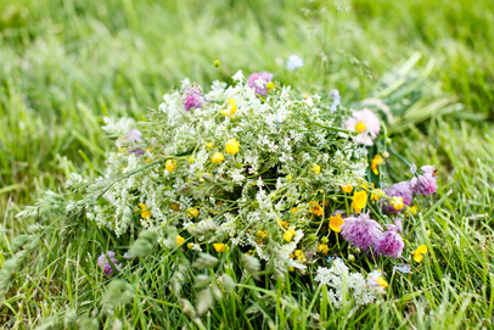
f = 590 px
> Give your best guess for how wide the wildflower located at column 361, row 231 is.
The wildflower located at column 361, row 231 has a width of 3.2 cm.
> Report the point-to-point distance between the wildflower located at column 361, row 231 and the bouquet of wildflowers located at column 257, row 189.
Going straight from the wildflower located at column 361, row 231 to the bouquet of wildflowers located at column 257, row 189 covers 9.2 cm.
